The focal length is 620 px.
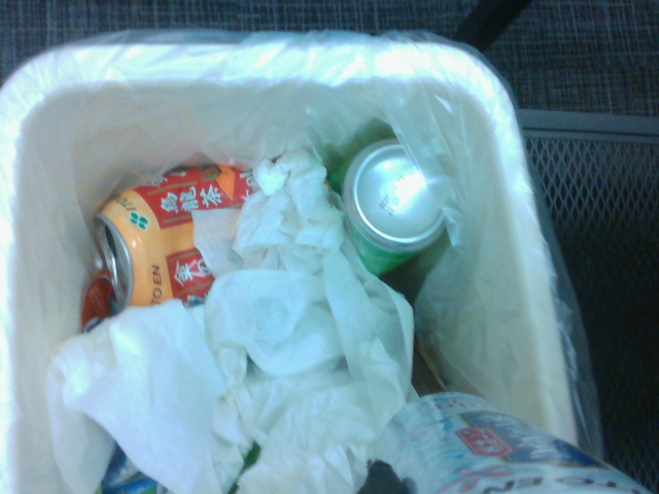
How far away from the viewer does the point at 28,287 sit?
0.279 metres

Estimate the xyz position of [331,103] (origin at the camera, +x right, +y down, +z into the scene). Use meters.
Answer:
(0.000, -0.070, 0.319)

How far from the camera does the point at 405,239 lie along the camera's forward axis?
14.35 inches

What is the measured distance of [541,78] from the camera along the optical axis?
0.820 m

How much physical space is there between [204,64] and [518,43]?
64.1 cm

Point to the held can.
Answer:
[495, 454]

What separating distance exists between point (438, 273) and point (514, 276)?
0.259ft

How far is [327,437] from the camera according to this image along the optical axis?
13.05 inches

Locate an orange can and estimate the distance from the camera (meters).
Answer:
(165, 243), 0.381 meters

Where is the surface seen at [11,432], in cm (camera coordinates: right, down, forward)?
(-13.2, 8.0, 26.0)

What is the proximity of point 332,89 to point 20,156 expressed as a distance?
14.3cm

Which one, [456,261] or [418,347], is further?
[418,347]

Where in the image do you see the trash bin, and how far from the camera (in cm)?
[31,134], 26.9 cm

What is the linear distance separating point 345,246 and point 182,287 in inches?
4.06

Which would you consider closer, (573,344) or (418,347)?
(573,344)

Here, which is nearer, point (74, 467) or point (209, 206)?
point (74, 467)

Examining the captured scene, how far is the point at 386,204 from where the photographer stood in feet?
1.171

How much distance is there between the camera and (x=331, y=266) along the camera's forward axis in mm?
367

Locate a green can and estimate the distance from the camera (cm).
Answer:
[396, 202], 35.9 cm

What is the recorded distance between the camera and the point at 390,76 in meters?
0.306

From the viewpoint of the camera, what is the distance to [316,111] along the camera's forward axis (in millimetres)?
329
